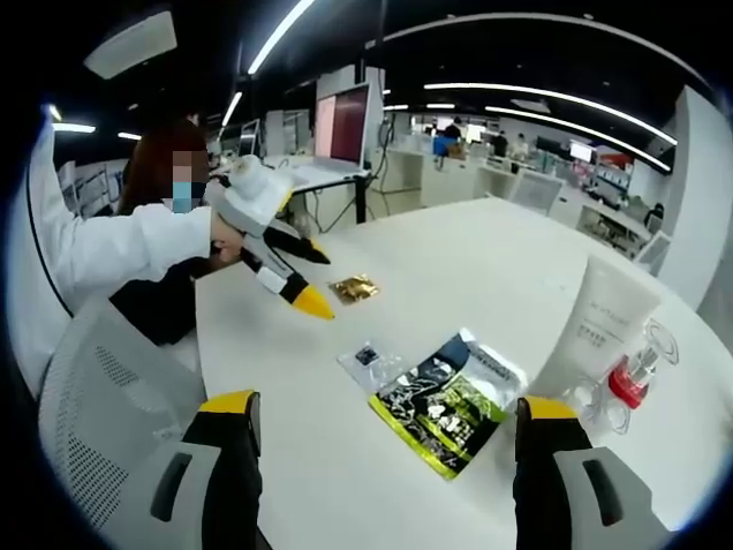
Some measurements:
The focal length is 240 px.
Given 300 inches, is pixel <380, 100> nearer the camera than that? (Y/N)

Y.

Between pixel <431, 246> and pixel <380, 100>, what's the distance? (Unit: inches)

171.5 inches.

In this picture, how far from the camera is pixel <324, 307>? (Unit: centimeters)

25.3 centimeters.

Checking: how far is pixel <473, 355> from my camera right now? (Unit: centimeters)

26.2 centimeters.

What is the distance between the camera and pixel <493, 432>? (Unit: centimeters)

17.8 centimeters.

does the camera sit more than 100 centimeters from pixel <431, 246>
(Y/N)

N.

